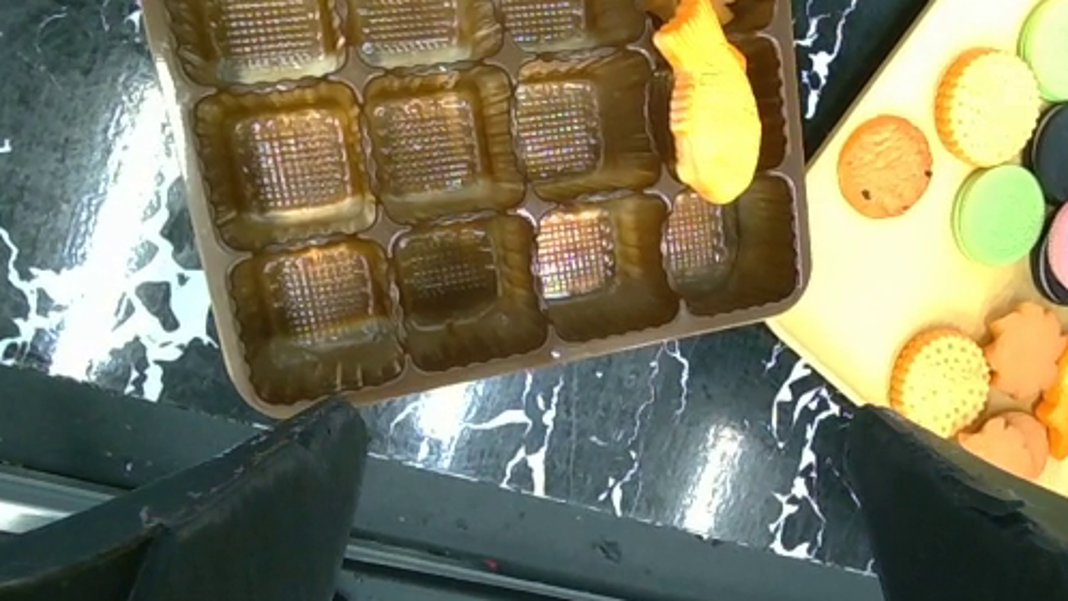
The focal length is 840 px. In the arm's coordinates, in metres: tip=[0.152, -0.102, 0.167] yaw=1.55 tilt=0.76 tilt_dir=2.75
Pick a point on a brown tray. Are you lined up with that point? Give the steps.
Brown tray: at (417, 82)
Going straight down, the gripper lands at: (486, 309)
Error right in the picture ~ -0.018 m
Error up in the picture ~ 0.072 m
Picture right, in the arm's axes = (cos(yaw), sin(yaw)) = (cos(1.55), sin(1.55)) = (0.021, 1.000)
Picture up, in the arm's axes = (-sin(yaw), cos(yaw)) = (-1.000, 0.021)
Move = error right * picture right + error up * picture up = -0.018 * (0.021, 1.000) + 0.072 * (-1.000, 0.021) = (-0.072, -0.016) m
Goal = tip + move = (0.152, -0.102) + (-0.072, -0.016) = (0.080, -0.118) m
Length of the move = sqrt((-0.072)**2 + (-0.016)**2) = 0.074 m
Lined up (within 0.02 m)? 0.074 >= 0.02, so no
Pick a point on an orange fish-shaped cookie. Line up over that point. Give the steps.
Orange fish-shaped cookie: at (717, 125)
Going straight down, the gripper lands at: (486, 309)
Error right in the picture ~ 0.063 m
Error up in the picture ~ 0.058 m
Picture right, in the arm's axes = (cos(yaw), sin(yaw)) = (cos(1.55), sin(1.55)) = (0.021, 1.000)
Picture up, in the arm's axes = (-sin(yaw), cos(yaw)) = (-1.000, 0.021)
Move = error right * picture right + error up * picture up = 0.063 * (0.021, 1.000) + 0.058 * (-1.000, 0.021) = (-0.057, 0.064) m
Goal = tip + move = (0.152, -0.102) + (-0.057, 0.064) = (0.095, -0.038) m
Length of the move = sqrt((-0.057)**2 + 0.064**2) = 0.086 m
Lined up before moving (within 0.02 m)? 0.086 >= 0.02, so no
